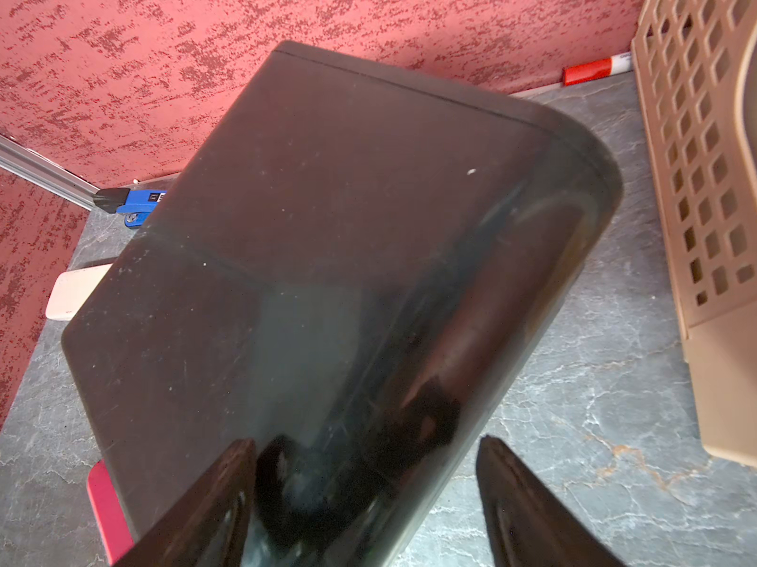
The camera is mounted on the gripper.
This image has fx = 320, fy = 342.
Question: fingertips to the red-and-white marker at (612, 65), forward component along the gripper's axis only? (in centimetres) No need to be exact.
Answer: I'd say 28 cm.

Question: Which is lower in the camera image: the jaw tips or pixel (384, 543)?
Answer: In the camera image, pixel (384, 543) appears lower than the jaw tips.

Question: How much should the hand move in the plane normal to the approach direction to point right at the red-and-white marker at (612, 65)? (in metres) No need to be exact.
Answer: Go 0.23 m right and 0.12 m up.

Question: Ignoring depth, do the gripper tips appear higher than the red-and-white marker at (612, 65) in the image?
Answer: No.

